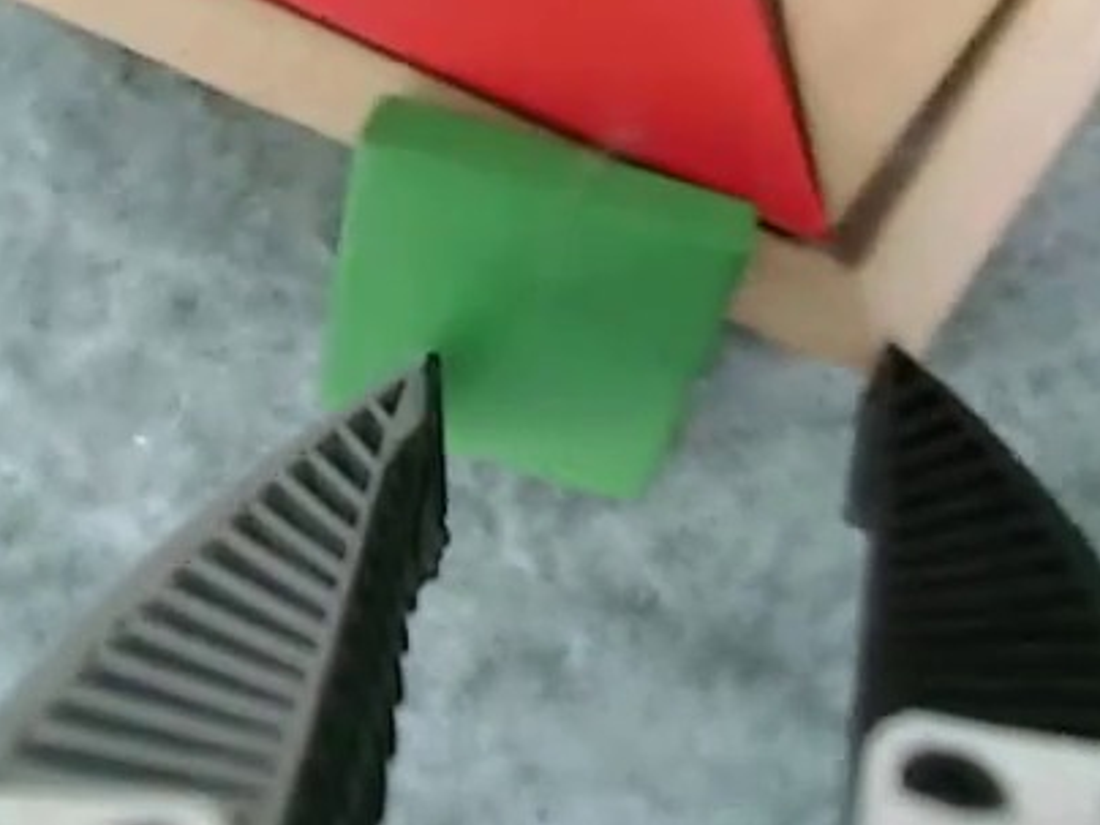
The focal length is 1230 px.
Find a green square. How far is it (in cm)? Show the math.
Pixel: (567, 279)
Endpoints: (344, 240), (704, 364)
Span in pixels = √((704 − 344)² + (364 − 240)²) = 381 px
True span ≈ 3.4 cm
Depth = focal length × true span ÷ span in pixels = 1230 × 3.4 ÷ 381 = 11.0 cm
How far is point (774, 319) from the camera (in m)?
0.117
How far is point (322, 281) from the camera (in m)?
0.121
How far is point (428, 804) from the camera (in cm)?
14.2
